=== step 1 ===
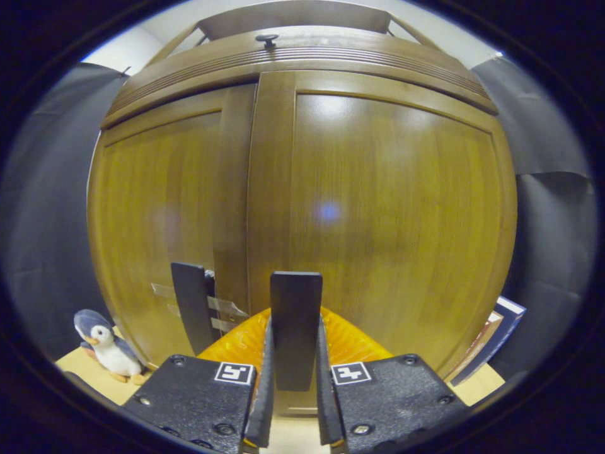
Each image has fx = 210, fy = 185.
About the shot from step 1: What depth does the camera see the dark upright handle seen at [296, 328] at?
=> The depth is 10.9 centimetres.
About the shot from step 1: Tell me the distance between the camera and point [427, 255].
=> Maybe 14.4 centimetres.
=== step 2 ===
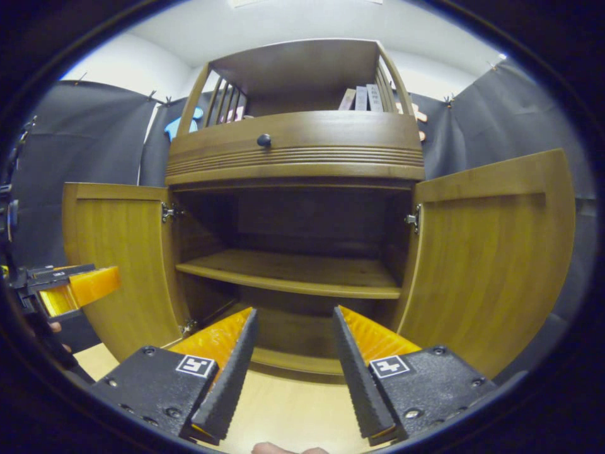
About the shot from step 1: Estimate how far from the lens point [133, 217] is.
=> The depth is 15.6 centimetres.
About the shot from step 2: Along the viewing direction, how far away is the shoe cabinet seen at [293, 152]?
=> Roughly 33.7 centimetres from the viewpoint.
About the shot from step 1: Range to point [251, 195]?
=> 13.9 centimetres.
